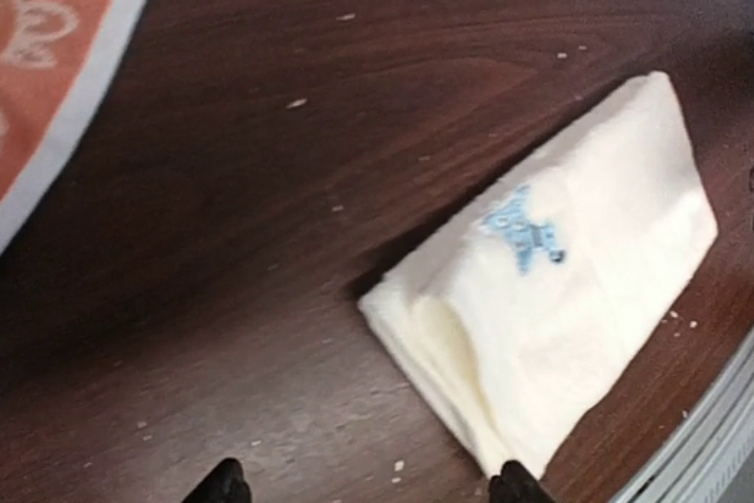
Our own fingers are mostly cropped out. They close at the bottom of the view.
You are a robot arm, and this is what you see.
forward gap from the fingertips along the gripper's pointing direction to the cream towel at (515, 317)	4.4 in
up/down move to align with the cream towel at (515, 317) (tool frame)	Down: 1.3 in
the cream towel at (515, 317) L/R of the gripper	Right
